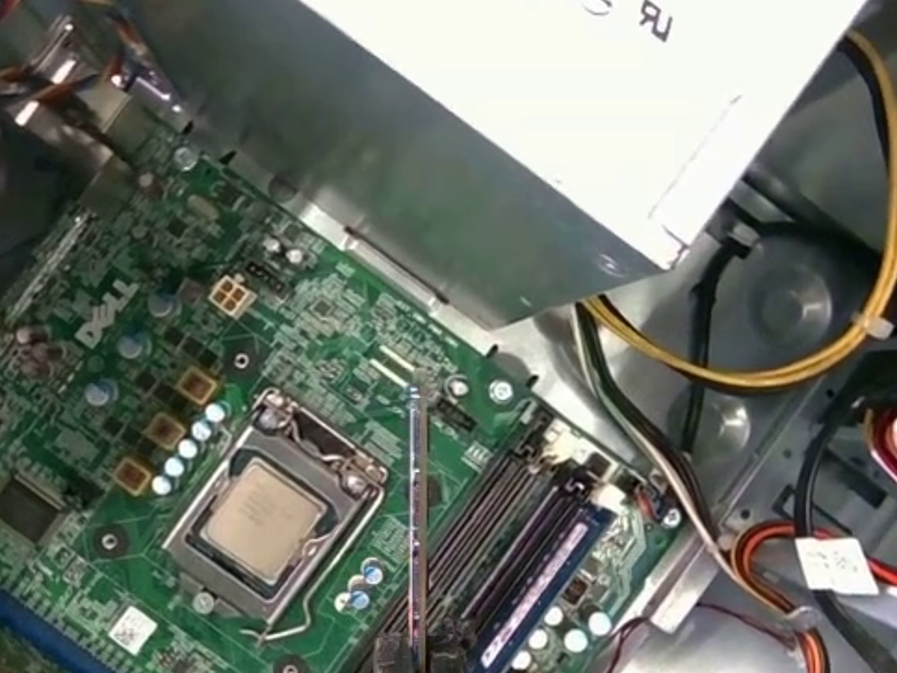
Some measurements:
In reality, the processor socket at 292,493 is 1.9 in wide.
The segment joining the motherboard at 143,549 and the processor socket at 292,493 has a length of 2.2 in.
